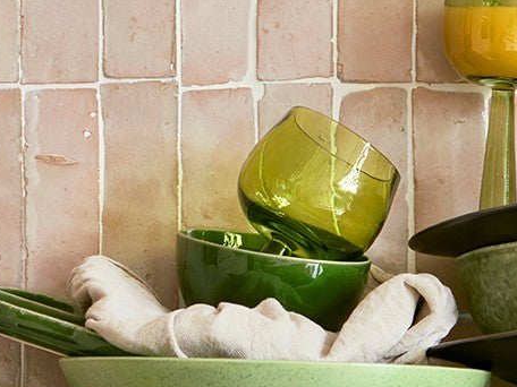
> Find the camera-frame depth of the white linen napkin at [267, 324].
Roughly 1464 mm.
